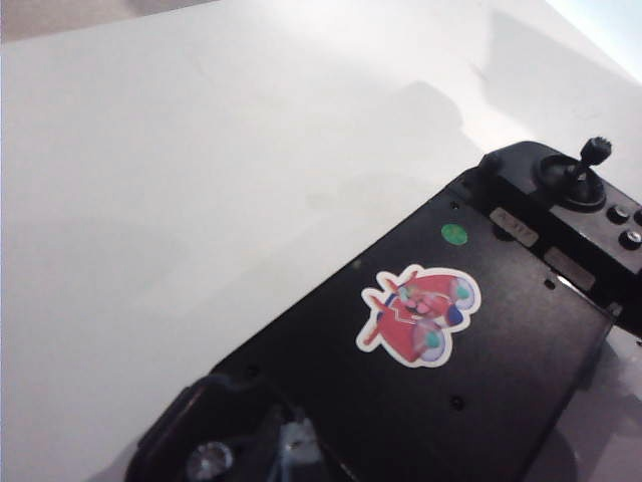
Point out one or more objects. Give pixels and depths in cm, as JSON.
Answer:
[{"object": "remote control", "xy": [431, 351], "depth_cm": 14.5}, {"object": "red cartoon sticker", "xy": [418, 314], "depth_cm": 15.2}]

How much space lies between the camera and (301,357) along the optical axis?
13.4 cm

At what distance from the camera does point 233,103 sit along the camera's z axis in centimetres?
21.3

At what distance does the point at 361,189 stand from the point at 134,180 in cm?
9.7

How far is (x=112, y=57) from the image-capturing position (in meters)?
0.203

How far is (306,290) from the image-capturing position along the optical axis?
0.175 metres

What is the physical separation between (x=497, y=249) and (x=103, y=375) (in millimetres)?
143

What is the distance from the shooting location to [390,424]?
5.06 inches

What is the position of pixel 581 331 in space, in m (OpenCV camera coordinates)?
(0.090, 0.032, 0.163)

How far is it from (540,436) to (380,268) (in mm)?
71

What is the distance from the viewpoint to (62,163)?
0.554 ft

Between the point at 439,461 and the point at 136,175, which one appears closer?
the point at 439,461

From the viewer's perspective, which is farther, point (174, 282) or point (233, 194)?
point (233, 194)

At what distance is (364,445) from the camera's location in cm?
12.3

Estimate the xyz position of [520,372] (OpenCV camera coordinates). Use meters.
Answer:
(0.062, 0.042, 0.149)

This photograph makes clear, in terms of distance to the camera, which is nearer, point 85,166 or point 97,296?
point 97,296

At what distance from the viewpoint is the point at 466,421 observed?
13.5 centimetres

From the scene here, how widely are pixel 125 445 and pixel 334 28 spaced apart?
0.785 feet
